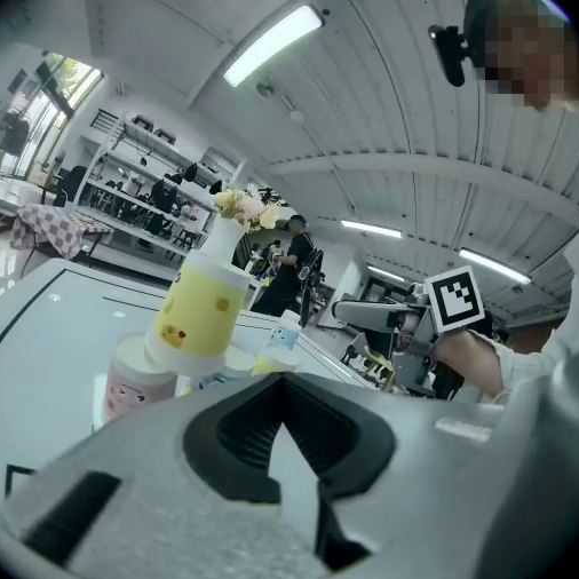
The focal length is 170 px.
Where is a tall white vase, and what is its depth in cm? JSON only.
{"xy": [224, 235], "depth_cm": 35.3}
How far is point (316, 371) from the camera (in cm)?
40.7
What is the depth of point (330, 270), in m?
5.001
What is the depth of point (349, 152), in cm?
195.2
